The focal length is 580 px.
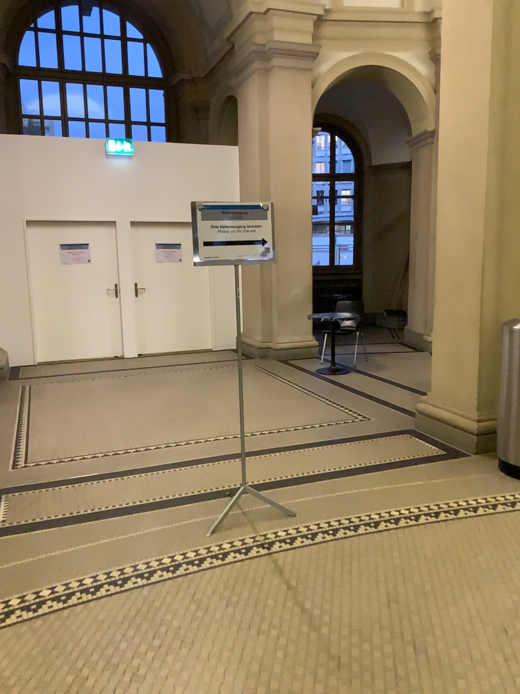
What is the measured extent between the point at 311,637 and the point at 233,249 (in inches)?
74.0

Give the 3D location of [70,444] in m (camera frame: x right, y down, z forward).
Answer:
(-1.47, 0.82, 4.49)

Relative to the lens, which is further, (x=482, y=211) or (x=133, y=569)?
(x=482, y=211)

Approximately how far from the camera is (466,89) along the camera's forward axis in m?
4.11

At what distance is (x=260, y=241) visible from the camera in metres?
3.12

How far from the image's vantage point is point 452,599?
2418 mm

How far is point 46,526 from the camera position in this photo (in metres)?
3.15

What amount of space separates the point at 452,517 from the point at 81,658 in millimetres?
2022

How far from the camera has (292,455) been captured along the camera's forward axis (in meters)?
4.18

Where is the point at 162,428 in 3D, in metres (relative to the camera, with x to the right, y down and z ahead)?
(-0.82, 0.75, 4.88)

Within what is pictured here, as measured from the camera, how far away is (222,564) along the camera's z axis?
2744 mm

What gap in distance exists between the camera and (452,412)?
4.42 m

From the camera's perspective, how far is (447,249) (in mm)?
4336

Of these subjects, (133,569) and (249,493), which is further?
(249,493)

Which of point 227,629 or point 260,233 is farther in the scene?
point 260,233

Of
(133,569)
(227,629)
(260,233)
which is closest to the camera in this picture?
(227,629)

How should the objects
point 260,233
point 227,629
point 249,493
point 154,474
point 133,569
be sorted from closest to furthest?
point 227,629, point 133,569, point 260,233, point 249,493, point 154,474

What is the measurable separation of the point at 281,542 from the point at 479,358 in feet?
7.11

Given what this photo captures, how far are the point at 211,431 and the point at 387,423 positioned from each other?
4.87 ft

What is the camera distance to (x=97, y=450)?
4.37 meters

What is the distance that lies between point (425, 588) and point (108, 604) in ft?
4.47

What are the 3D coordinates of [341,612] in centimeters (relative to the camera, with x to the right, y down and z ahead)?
(34, 111, 235)

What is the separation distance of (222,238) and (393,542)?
1796 millimetres
